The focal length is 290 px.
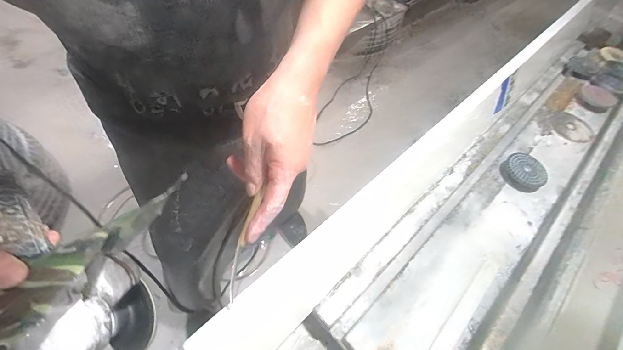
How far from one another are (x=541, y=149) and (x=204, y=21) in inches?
28.19

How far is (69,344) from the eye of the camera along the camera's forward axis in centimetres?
22.1

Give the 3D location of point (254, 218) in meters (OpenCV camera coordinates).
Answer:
(-0.054, 0.042, 0.279)

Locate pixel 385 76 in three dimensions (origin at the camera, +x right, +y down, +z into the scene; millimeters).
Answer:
(442, -587, 1732)

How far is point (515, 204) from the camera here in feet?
1.80

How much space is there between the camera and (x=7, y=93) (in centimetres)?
156.5

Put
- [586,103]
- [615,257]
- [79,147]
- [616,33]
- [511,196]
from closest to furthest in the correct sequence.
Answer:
[615,257]
[511,196]
[586,103]
[616,33]
[79,147]

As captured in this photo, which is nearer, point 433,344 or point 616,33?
point 433,344

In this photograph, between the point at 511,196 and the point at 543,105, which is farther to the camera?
the point at 543,105

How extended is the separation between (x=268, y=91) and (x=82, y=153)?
189.1 centimetres

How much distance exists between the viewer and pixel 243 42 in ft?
1.01

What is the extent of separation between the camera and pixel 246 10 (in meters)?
0.28

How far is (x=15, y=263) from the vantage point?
214mm

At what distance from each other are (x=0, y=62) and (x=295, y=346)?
223.3 centimetres

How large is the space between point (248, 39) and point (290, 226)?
89.7cm

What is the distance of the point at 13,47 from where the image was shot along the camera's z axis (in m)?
1.65

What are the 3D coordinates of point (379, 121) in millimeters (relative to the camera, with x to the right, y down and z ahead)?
(382, -302, 1638)

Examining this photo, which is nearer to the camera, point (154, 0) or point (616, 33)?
point (154, 0)

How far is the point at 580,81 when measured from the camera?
2.521 ft

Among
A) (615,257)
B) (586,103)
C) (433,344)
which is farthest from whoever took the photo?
(586,103)

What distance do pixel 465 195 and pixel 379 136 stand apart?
42.74 inches

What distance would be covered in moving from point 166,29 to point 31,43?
86.51 inches

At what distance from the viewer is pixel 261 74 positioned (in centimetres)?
37.6
